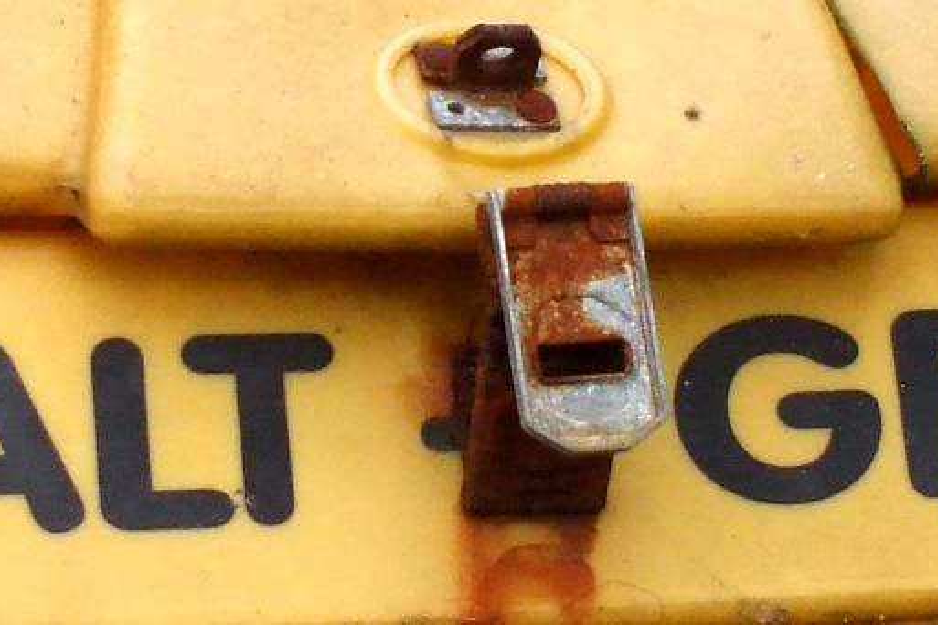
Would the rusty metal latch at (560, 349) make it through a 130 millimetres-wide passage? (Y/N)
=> Y.
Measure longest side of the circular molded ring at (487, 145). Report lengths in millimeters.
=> About 73 millimetres.
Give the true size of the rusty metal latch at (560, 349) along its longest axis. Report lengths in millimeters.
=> About 98 millimetres.
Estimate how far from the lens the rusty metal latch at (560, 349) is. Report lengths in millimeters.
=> About 946 millimetres.
